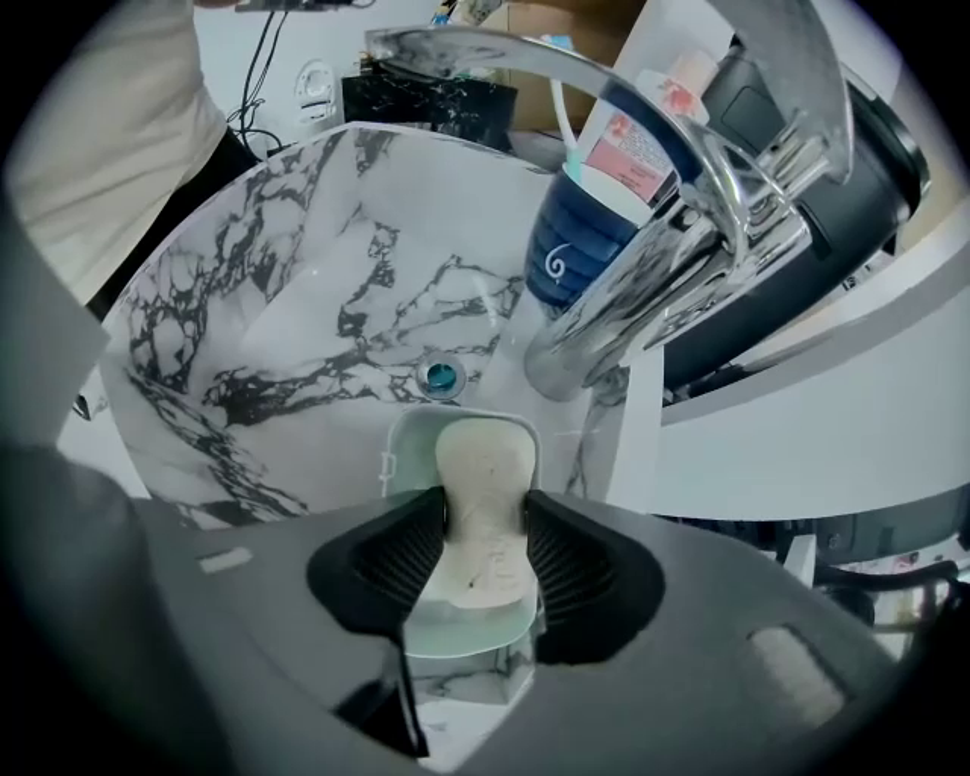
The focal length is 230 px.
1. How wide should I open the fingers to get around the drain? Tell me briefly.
Around 5.8cm, I'd say.
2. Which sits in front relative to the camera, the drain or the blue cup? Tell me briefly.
Going with the blue cup.
